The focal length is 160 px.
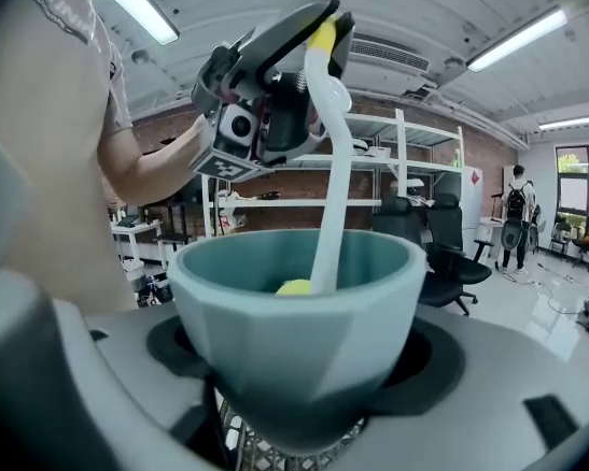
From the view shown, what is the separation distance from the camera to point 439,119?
1.75 m

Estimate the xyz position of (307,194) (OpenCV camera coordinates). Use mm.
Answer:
(170, -551, 2105)

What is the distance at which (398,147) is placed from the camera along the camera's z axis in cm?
133.6

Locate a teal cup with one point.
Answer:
[298,316]

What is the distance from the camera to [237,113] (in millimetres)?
114

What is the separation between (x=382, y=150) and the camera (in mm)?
1447

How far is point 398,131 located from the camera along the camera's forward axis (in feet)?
4.17

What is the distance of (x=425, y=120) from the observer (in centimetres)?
177.2

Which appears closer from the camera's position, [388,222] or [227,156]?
[227,156]

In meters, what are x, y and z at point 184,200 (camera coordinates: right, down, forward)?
(-1.396, -0.414, 1.819)

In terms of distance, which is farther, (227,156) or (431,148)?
(431,148)

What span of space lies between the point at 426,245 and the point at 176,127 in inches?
150.54

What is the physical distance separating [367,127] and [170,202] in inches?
100.70

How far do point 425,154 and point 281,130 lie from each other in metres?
2.95

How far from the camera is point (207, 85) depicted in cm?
10.1

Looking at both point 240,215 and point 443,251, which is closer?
point 443,251

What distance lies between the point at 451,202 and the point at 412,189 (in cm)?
47.6

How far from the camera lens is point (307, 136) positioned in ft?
0.41
